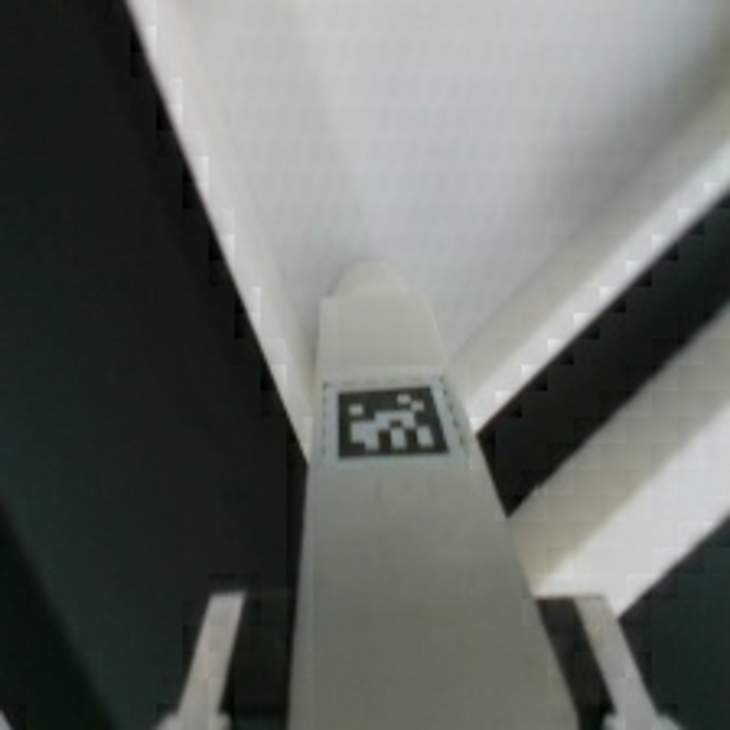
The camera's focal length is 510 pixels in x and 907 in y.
Depth reading at the surface at 193,122 (centimeters)? A rough figure will do. 14 centimeters
How far would I have to move to get from the surface at 233,314 to the surface at 692,448 in a straight line (centimeters)? A rough figure will do. 15 centimeters
Checking: how far is the surface at 552,519 from my camera right now (centimeters)? A rough figure will do. 18 centimeters
Tell me how far into the scene the surface at 503,206 sits, measured from the camera. Report lengths in centimeters. A rough figure will do. 18 centimeters
the depth at the surface at 692,448 (centimeters)? A rough figure will do. 16 centimeters
Is the surface at 255,496 more distant from the camera than 40 centimeters? Yes or no? no
Give me the range from the camera to the surface at 233,314. Report lengths in centimeters. A rough figure will do. 18 centimeters
From the camera, how far is the surface at 206,66 (centimeters)? A rough figure will do. 16 centimeters
